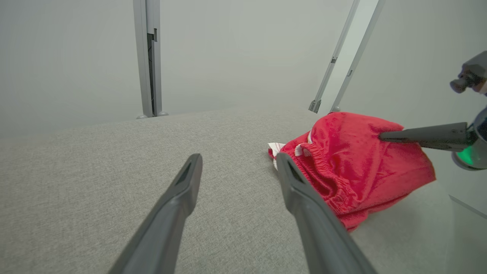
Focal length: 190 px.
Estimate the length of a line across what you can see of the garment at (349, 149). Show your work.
Actual size ≈ 13.9 cm
Edge pixels: (325, 116), (390, 205)
Size in the image = sqrt((390 - 325)^2 + (205 - 116)^2) = 110 px
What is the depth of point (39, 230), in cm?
15.1
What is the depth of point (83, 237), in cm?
15.4
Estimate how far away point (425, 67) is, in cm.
70.5
